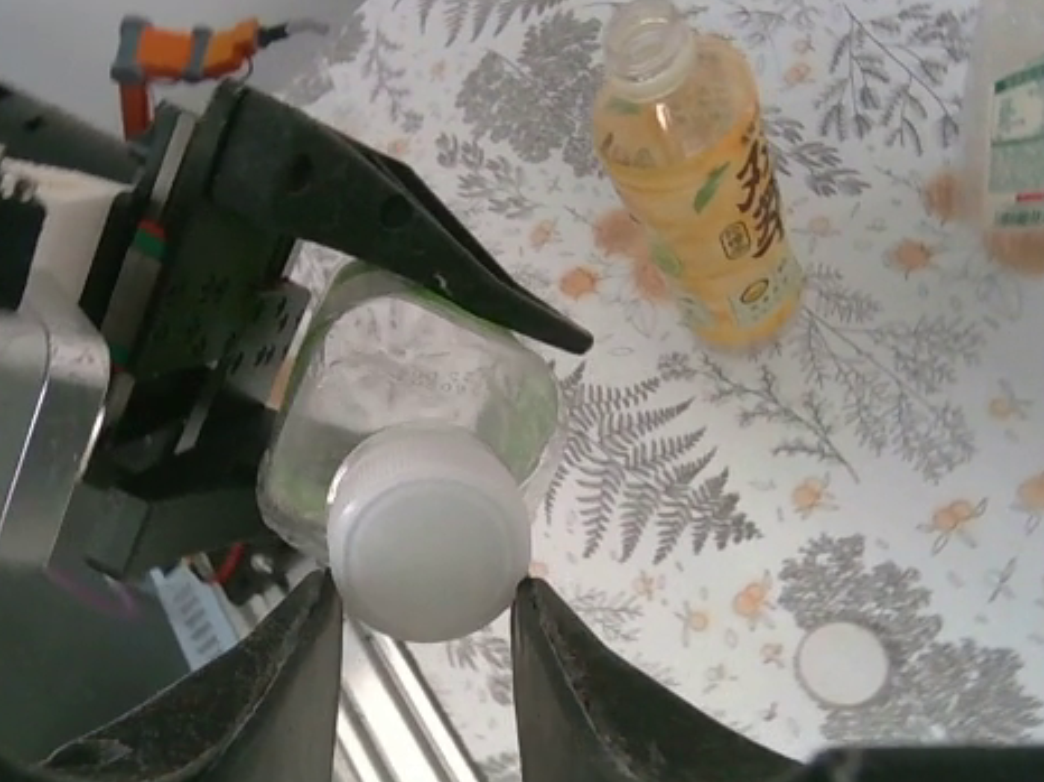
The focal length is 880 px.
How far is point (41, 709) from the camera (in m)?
0.62
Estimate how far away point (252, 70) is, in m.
0.75
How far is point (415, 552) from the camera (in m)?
0.14
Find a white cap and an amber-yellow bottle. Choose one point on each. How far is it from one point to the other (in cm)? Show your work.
White cap: pixel (429, 523), depth: about 13.5 cm
Amber-yellow bottle: pixel (684, 153), depth: about 32.0 cm
Offset in the image plane: about 15.5 cm
Depth offset = 32.0 - 13.5 = 18.5 cm
Distance = sqrt(offset in the image plane^2 + depth offset^2) = sqrt(15.5^2 + 18.5^2) = 24.1 cm
